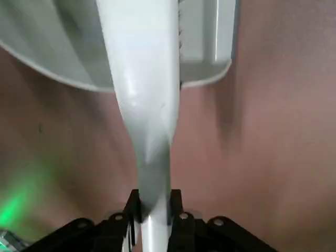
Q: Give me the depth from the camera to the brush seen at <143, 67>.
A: 10.8 centimeters
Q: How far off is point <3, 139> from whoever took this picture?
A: 28.4 centimeters
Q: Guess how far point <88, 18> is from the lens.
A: 16.7 centimeters
